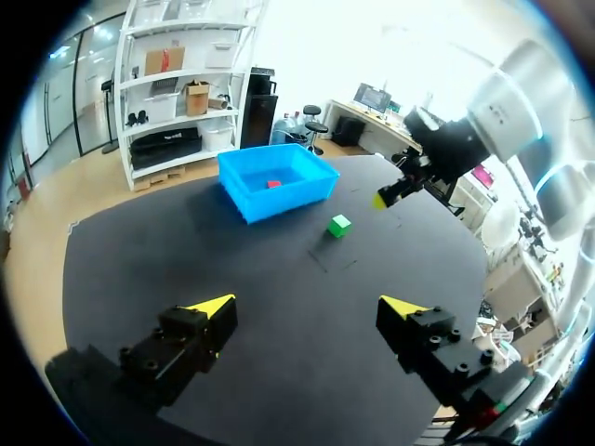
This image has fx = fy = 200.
- the spot at pixel <411, 154> further than 800 millimetres from cam
= Yes
- Guess how far the spot at pixel <379, 285> is from the lens. Report lengths in millimeters. Roughly is fine.
= 323
- What's the camera depth reading for the spot at pixel <171, 169> in millimeters? Roughly is fine.
= 1439
- I need the actual distance from the spot at pixel <241, 379> to the spot at pixel <171, 169>, not the on-screen one. Report lengths in millimeters. Roughly is fine.
= 1865
- Which of the spot at pixel <395, 215> and the spot at pixel <241, 379> is at the front, depth-wise?
= spot at pixel <241, 379>
- Between the spot at pixel <284, 180> and the spot at pixel <215, 367>, which is nearer the lens?
= spot at pixel <215, 367>
- Estimate the distance that separates the spot at pixel <411, 154> and the spot at pixel <379, 285>. Report lengths in millimeters. Roughly is fine.
= 2311
